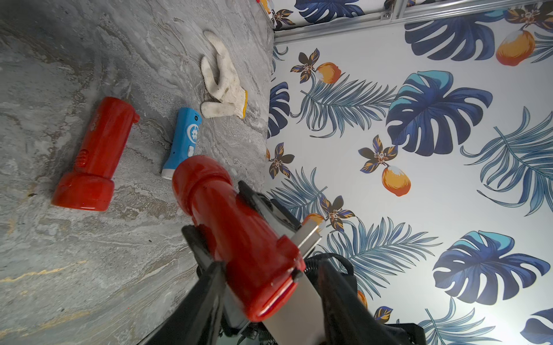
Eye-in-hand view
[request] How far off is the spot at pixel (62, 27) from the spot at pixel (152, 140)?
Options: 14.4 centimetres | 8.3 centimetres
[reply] 14.4 centimetres
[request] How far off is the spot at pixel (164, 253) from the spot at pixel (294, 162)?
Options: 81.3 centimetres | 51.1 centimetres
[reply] 51.1 centimetres
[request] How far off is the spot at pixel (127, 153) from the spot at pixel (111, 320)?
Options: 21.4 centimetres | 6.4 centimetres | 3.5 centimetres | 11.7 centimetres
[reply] 21.4 centimetres
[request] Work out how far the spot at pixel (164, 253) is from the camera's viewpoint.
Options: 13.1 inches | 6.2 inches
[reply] 13.1 inches
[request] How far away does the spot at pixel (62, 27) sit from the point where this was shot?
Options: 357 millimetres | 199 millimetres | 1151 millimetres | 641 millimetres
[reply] 199 millimetres
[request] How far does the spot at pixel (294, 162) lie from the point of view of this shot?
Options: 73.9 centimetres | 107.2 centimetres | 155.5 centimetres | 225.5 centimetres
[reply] 73.9 centimetres
